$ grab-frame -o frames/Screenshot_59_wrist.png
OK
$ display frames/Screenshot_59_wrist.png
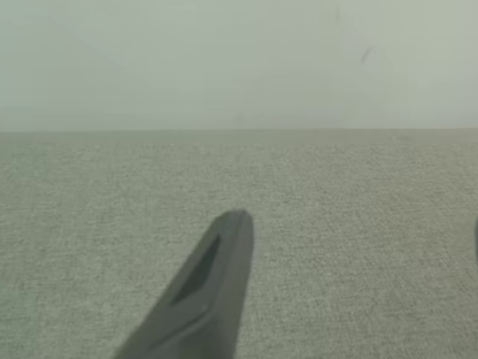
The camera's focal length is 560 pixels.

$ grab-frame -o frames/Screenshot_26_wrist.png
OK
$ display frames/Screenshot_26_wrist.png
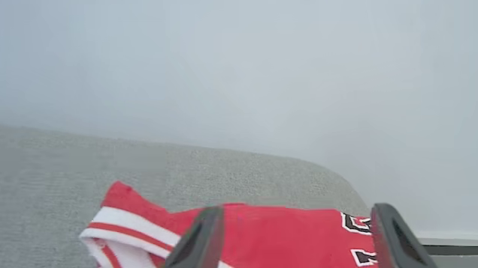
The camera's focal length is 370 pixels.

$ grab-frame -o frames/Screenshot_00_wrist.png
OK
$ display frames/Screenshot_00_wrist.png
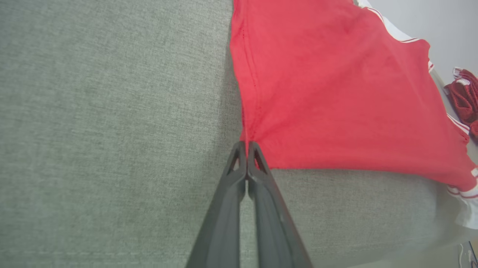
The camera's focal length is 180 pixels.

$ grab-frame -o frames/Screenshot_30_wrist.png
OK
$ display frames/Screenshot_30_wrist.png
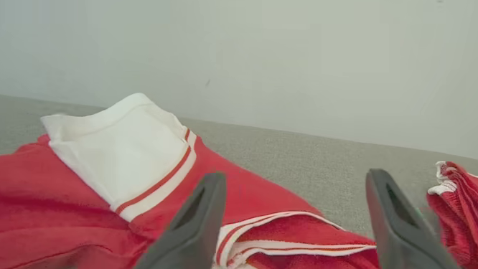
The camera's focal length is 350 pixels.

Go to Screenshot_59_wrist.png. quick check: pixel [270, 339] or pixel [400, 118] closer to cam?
Pixel [270, 339] is the nearer one.
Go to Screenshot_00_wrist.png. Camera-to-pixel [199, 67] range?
Estimated at 5.1 in.
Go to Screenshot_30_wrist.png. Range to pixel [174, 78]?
Pixel [174, 78] sits about 27.1 in away.
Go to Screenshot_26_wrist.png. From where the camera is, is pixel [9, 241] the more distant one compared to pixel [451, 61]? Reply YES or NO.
NO
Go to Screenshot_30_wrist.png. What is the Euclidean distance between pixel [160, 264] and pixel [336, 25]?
Looks like 23.6 in.
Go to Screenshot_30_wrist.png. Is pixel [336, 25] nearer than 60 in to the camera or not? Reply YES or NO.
YES
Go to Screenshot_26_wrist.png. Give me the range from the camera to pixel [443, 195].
27.9 in or so.
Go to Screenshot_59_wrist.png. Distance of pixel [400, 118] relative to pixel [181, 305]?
20.9 in
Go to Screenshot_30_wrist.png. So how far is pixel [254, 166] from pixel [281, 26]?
Roughly 13.1 in.
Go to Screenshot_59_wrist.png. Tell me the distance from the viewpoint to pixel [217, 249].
Around 3.8 in.
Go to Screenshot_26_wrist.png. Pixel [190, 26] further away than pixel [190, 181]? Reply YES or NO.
YES
